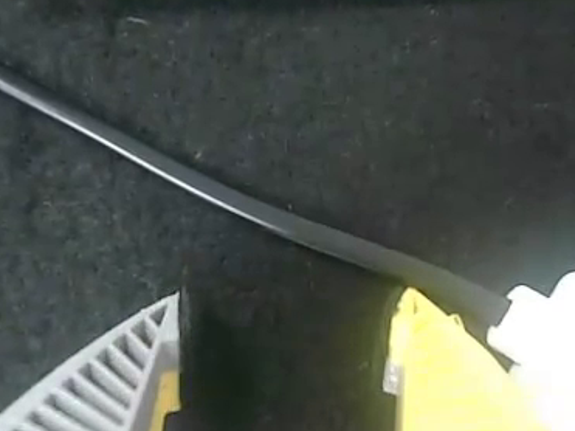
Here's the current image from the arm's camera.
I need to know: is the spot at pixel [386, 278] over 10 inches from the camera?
No

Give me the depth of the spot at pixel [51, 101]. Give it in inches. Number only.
4.8

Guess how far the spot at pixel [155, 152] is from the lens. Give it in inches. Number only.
4.9

